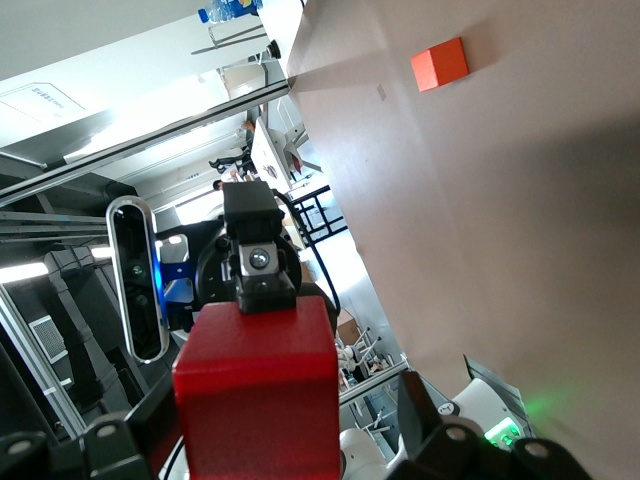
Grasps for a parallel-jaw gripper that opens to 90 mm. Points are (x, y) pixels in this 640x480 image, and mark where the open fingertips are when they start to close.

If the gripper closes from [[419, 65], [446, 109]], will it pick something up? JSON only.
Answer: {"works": false, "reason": "slips"}

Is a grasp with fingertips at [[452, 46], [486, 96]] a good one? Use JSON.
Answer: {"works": false, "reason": "finger_hits_object"}

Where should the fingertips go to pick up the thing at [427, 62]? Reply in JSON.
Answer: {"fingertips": [[436, 37], [450, 89]]}

